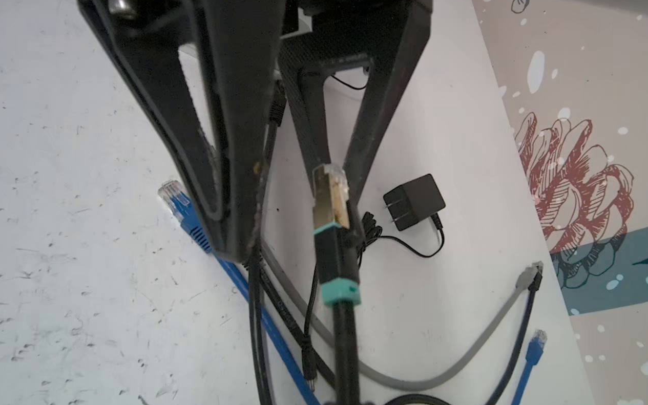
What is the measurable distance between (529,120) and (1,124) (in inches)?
25.13

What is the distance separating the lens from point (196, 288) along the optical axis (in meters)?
0.200

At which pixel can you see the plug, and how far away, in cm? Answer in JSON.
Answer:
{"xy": [329, 197], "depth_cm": 11.0}

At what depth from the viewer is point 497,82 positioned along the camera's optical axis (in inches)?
22.50

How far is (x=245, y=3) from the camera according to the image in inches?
2.93

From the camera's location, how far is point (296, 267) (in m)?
0.240

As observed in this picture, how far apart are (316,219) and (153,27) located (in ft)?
0.221

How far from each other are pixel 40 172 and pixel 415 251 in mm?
258

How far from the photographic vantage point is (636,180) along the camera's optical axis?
43.6cm

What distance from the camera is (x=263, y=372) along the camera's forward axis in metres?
0.192

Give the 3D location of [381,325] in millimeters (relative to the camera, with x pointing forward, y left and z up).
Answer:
(262, -46, -90)

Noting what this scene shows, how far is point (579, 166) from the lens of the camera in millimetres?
494

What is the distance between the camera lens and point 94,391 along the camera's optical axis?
0.527 ft

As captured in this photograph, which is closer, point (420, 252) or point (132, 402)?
point (132, 402)

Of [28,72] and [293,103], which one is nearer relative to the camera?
[293,103]

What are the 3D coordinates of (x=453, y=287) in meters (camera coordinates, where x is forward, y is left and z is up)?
(0.324, -0.127, -0.078)

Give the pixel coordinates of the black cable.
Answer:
(342, 346)

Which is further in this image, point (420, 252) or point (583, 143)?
point (583, 143)
